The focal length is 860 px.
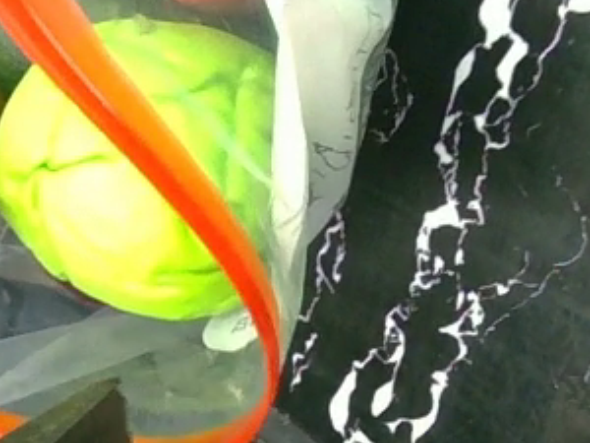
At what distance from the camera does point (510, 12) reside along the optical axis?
0.856ft

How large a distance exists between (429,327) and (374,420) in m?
0.045

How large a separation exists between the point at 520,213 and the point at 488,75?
0.145 feet

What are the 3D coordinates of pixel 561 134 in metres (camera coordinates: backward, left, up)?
(-0.254, -0.080, 0.026)

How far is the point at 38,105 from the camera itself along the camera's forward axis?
0.179 metres

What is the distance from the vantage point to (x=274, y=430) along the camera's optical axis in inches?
13.67

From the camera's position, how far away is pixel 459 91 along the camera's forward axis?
0.275 metres

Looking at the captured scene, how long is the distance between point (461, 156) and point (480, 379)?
0.074m

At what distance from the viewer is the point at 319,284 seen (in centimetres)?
32.1

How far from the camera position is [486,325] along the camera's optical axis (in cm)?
27.7

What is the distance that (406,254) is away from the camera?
0.967ft

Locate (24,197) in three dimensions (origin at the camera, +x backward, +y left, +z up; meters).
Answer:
(-0.181, 0.056, 0.005)

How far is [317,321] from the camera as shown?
32.4 centimetres

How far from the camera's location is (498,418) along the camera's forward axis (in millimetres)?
278

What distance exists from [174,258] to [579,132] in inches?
5.40

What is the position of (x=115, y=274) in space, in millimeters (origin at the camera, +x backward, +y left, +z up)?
(-178, 37, -11)
